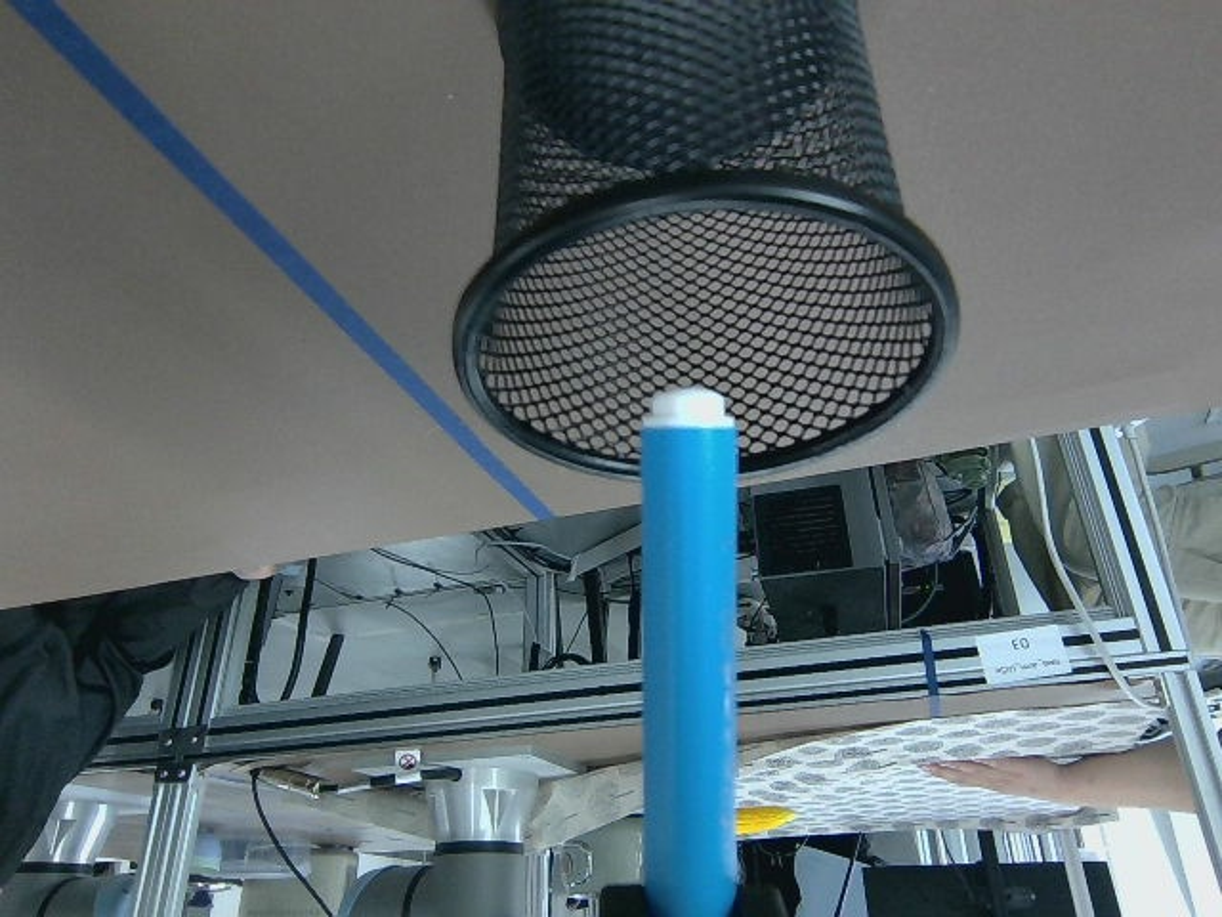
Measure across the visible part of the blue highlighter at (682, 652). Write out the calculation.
Physical size ≈ 1.3 cm
Endpoints: (644, 652), (734, 652)
Size in the image = 734 - 644 = 90 px
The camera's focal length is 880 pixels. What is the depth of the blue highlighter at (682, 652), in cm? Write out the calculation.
Depth = focal length · physical size / size in the image = 880 · 1.3 / 90 = 12.7 cm
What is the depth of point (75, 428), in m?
0.359
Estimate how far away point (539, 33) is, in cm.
17.4
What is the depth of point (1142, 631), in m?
0.875
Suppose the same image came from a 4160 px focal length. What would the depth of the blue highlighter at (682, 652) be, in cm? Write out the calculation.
Depth = focal length · physical size / size in the image = 4160 · 1.3 / 90 = 60.1 cm
